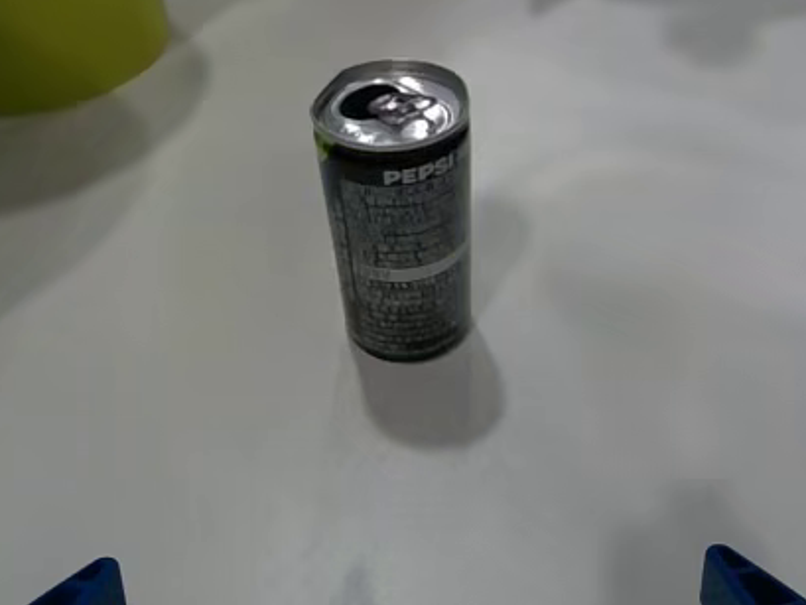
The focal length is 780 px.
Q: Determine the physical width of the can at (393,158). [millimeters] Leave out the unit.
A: 49
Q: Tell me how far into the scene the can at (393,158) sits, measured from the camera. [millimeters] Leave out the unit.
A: 238
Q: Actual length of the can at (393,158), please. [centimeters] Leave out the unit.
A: 11.1
